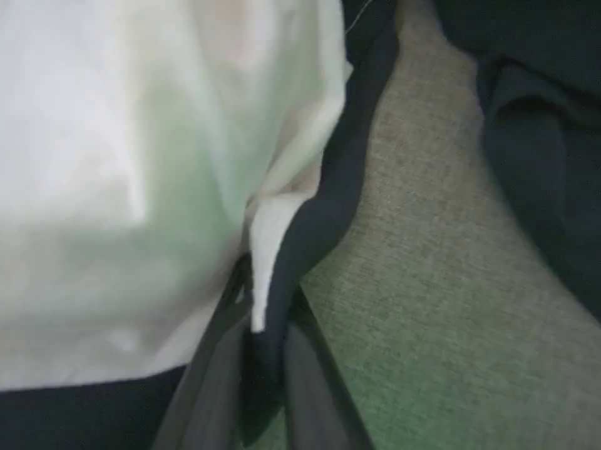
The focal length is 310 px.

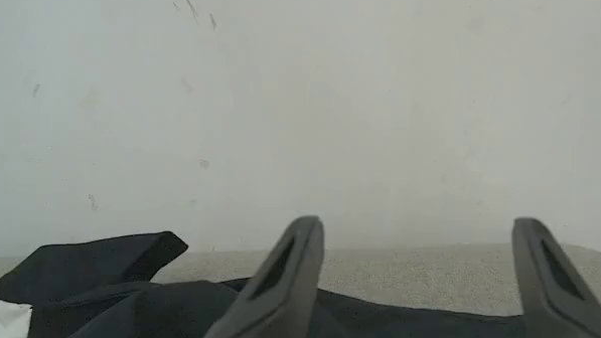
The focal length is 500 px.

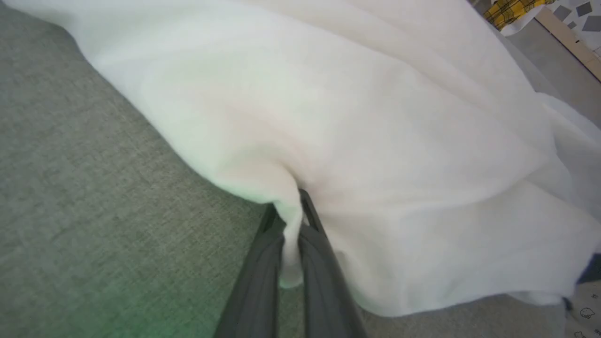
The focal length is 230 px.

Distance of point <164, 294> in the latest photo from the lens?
Looks like 8.4 cm.
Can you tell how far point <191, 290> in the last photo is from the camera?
Point <191, 290> in the last photo sits about 8.7 cm away.
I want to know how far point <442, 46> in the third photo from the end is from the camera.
Point <442, 46> in the third photo from the end sits about 11.7 cm away.
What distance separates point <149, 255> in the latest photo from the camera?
Looks like 8.8 cm.
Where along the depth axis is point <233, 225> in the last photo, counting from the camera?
10.2 cm, roughly.
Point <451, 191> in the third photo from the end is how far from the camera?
It's about 10.6 cm away.
